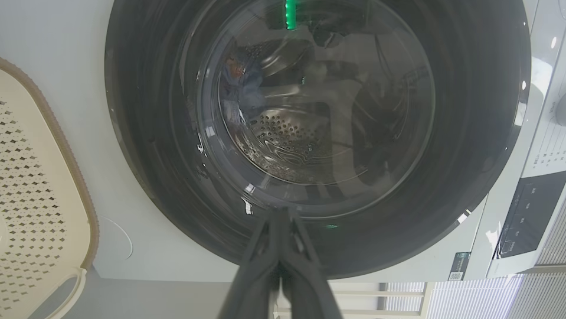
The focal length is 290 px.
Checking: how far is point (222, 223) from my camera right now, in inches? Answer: Point (222, 223) sits about 16.4 in away.
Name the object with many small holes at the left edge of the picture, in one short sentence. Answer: It is a cream-colored plastic basket.
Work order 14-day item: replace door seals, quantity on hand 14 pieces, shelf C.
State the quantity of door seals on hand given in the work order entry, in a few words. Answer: 14 pieces
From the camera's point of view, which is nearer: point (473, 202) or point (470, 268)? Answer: Point (473, 202), by the look of it.
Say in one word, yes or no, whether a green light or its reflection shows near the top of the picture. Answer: Yes
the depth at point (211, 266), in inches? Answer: Roughly 19.8 in from the viewpoint.
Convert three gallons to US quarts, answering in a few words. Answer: 12 quarts
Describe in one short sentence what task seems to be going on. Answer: A gripper is positioned in front of a front-loading washing machine, seemingly to do laundry.
